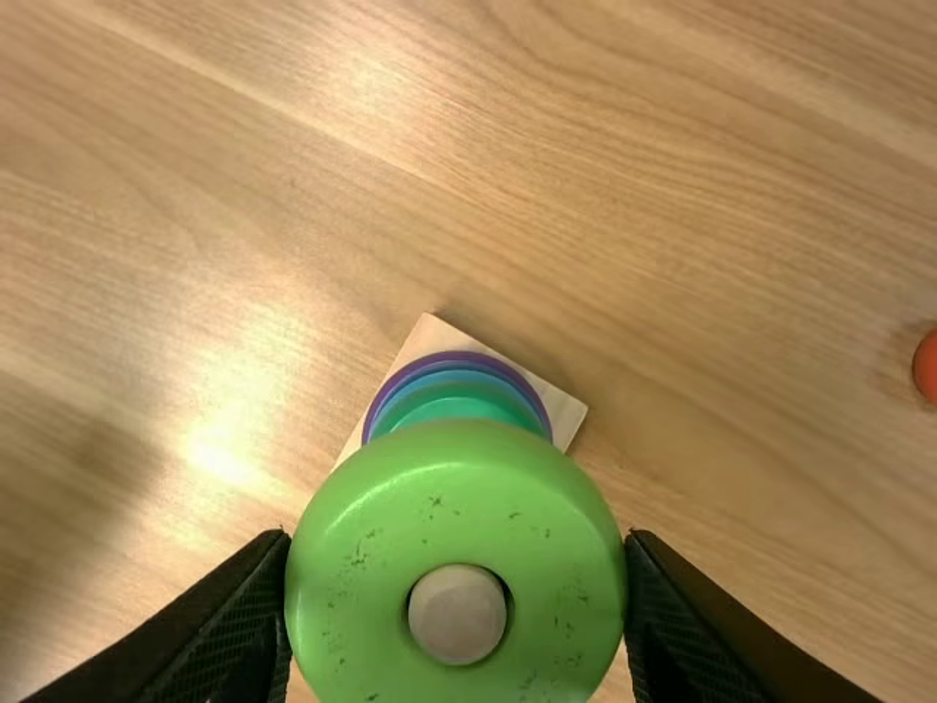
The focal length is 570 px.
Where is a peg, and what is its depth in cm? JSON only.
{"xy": [456, 615], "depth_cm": 8.0}
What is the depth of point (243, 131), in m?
0.26
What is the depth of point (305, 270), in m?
0.26
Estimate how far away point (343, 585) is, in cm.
8.0
